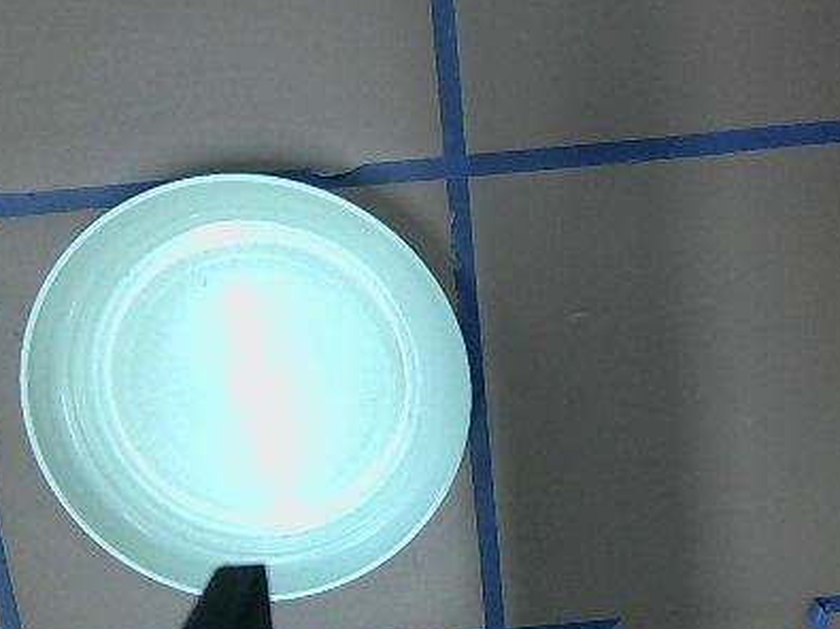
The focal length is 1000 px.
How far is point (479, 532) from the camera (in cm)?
49.0
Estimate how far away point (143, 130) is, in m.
0.43
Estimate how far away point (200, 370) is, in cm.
45.6
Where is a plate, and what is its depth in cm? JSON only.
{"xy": [245, 368], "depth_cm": 45.7}
